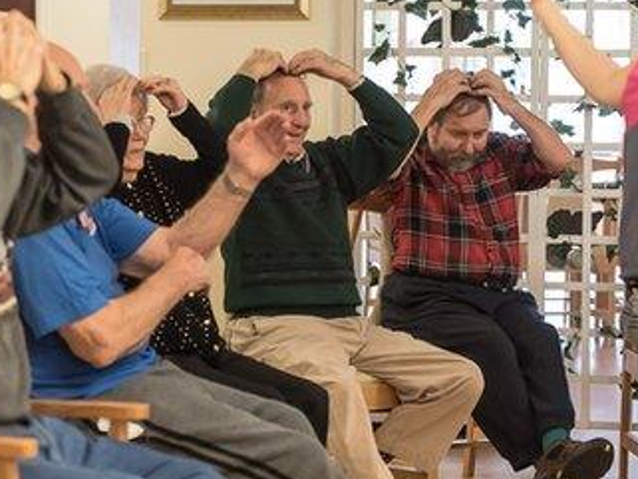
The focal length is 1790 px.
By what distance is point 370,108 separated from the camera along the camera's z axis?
4652 mm

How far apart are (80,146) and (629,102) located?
2.94 feet

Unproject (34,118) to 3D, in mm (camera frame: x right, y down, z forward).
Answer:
(-446, -190, 2812)

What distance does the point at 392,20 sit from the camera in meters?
5.60

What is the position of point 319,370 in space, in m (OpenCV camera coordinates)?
(0.00, 0.30, 4.09)

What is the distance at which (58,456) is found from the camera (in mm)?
2763

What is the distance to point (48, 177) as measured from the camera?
110 inches

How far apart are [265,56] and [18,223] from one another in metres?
1.92

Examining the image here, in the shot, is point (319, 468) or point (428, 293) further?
point (428, 293)

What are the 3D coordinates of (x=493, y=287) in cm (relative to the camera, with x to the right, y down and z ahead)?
(47, 13, 487)

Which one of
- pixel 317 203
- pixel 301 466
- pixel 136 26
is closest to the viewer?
pixel 301 466

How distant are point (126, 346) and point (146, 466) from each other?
0.27 meters

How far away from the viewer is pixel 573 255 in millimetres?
5752

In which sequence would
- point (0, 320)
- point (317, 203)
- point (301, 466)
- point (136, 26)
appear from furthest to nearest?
1. point (136, 26)
2. point (317, 203)
3. point (301, 466)
4. point (0, 320)

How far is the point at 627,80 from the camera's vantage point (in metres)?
2.97

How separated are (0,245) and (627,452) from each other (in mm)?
3092

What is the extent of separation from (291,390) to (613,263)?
2.16 metres

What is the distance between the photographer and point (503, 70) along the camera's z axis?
18.4 feet

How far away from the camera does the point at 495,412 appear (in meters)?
4.64

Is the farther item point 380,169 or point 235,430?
point 380,169

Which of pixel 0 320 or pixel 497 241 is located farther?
pixel 497 241

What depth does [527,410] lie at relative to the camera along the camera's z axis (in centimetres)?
466

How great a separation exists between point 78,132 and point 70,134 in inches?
0.6
